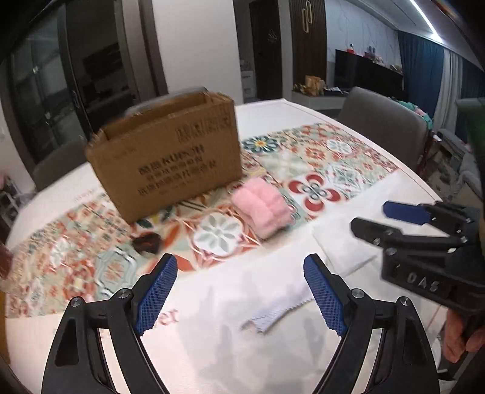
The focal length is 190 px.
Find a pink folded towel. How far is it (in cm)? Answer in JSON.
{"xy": [260, 206], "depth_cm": 24.1}
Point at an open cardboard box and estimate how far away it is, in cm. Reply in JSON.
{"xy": [170, 158], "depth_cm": 25.4}
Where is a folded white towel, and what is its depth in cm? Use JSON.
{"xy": [342, 239], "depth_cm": 24.0}
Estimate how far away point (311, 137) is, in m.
0.457
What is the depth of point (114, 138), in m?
0.302
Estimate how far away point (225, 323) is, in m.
0.183
